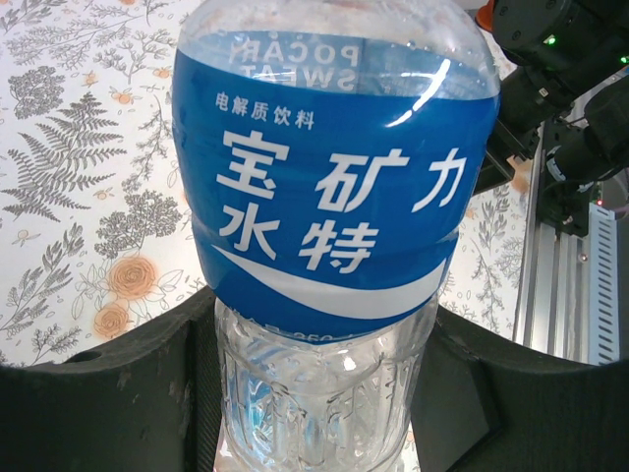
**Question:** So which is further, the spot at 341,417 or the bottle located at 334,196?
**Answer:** the spot at 341,417

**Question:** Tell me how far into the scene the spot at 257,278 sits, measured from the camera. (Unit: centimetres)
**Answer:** about 6.9 cm

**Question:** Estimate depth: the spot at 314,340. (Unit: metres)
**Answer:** about 0.076 m

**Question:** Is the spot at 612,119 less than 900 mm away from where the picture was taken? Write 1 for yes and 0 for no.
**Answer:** 1

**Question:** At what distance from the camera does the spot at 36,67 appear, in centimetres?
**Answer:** about 42.0 cm

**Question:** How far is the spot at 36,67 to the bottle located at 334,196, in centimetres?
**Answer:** about 50.8 cm

